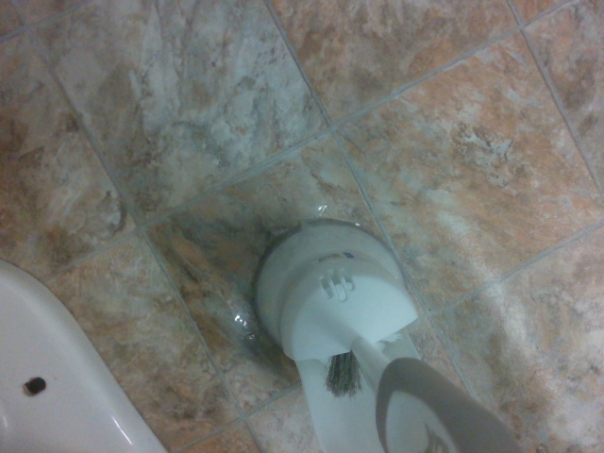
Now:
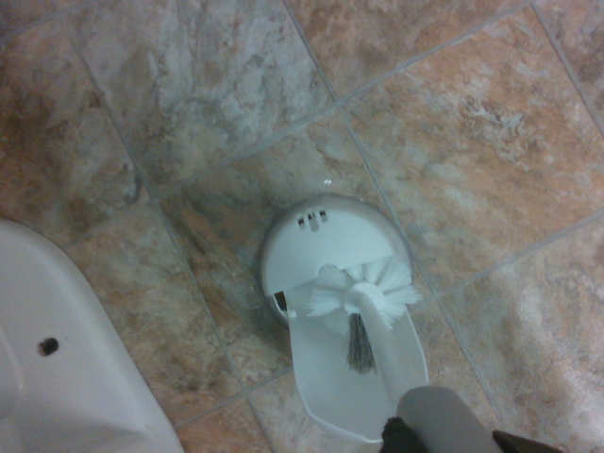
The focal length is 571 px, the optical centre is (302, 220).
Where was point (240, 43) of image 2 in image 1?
[229, 64]
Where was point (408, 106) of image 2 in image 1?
[402, 131]
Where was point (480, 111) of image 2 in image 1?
[472, 137]
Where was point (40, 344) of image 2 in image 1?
[25, 384]
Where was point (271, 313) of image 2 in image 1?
[267, 338]
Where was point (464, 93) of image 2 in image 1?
[457, 120]
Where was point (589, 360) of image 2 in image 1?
[567, 369]
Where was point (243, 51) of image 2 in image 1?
[232, 72]
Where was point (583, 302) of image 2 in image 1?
[562, 318]
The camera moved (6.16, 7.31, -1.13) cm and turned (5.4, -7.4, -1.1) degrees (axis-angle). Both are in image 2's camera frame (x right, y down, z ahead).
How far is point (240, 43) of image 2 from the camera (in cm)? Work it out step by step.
Same point in image 1: (229, 64)
Lens distortion: small
Without the rotation = (229, 64) rotated by (-5.4, 7.4, 1.1) degrees = (306, 121)
Parallax in y = 121 - 43 = 78 px
Pixels from centre = 121 - 220 = -99 px
Depth = (focal length * move down - pixels from centre * move ahead) / parallax = (571 * 7.31 - (-99) * (-1.13)) / 78 = (4174.01 - 111.87) / 78 = 4062.14 / 78 = 52.1 cm
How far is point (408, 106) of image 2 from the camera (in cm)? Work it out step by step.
Same point in image 1: (402, 131)
Lens distortion: small
Without the rotation = (402, 131) rotated by (-5.4, 7.4, 1.1) degrees = (480, 186)
Parallax in y = 186 - 106 = 80 px
Pixels from centre = 186 - 220 = -34 px
Depth = (focal length * move down - pixels from centre * move ahead) / parallax = (571 * 7.31 - (-34) * (-1.13)) / 80 = (4174.01 - 38.42) / 80 = 4135.59 / 80 = 51.7 cm
